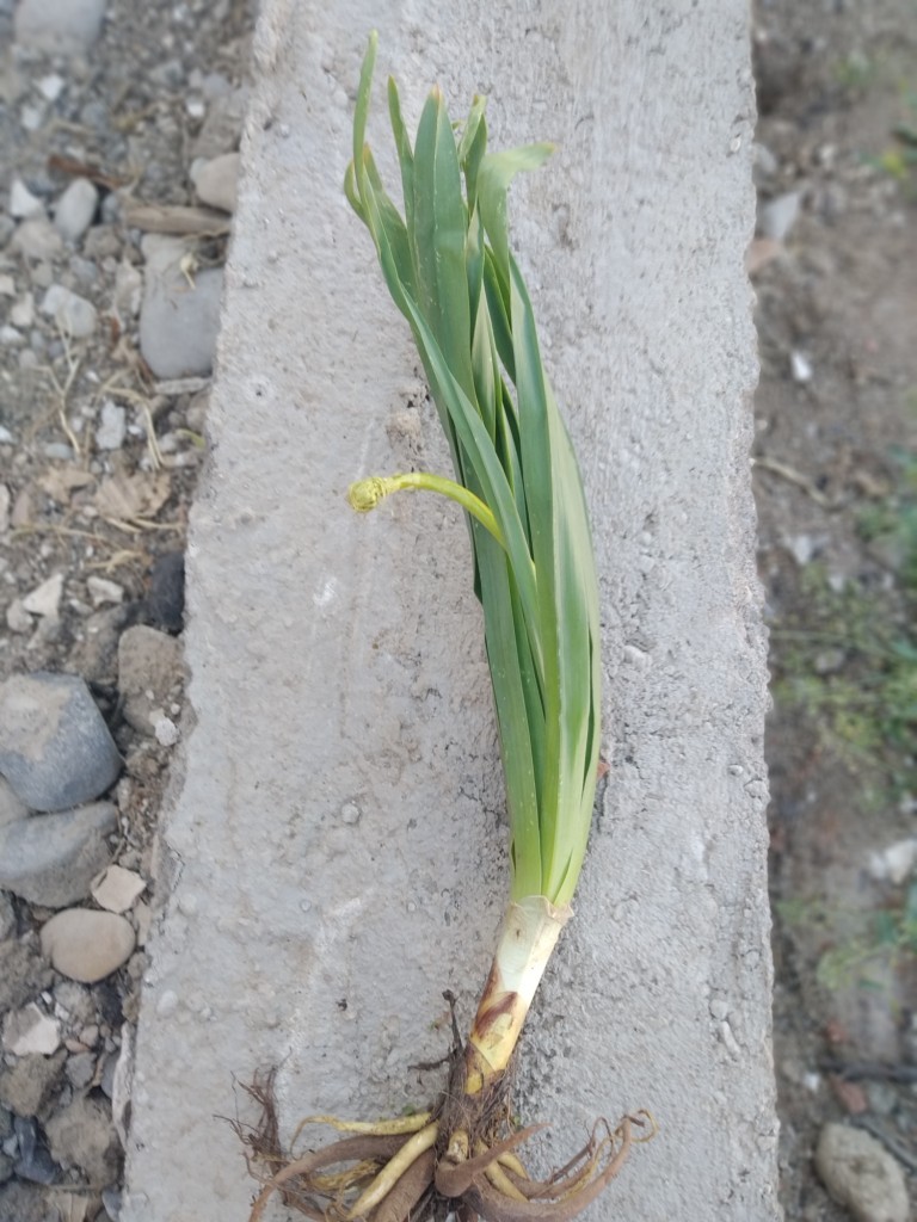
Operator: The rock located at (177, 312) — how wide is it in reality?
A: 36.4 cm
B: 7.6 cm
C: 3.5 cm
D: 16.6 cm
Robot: C
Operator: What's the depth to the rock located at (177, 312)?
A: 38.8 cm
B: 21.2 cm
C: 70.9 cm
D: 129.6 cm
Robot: C
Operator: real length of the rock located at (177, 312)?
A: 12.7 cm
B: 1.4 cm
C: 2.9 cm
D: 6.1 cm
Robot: D
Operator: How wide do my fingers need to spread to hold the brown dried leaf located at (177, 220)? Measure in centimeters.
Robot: 1.3 cm
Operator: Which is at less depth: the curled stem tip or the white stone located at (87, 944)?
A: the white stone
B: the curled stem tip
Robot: B
